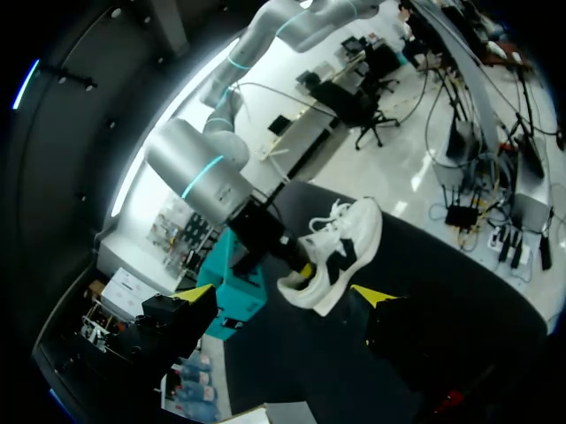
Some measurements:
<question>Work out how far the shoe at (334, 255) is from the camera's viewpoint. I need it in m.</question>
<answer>Roughly 0.343m.</answer>
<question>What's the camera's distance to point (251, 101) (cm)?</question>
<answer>Roughly 270.0cm.</answer>
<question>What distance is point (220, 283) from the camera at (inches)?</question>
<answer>Roughly 34.8in.</answer>
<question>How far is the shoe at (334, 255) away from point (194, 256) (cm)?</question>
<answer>Roughly 280.0cm.</answer>
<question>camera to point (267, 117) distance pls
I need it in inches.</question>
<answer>Roughly 111.8in.</answer>
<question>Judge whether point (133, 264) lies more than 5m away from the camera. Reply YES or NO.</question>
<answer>NO.</answer>
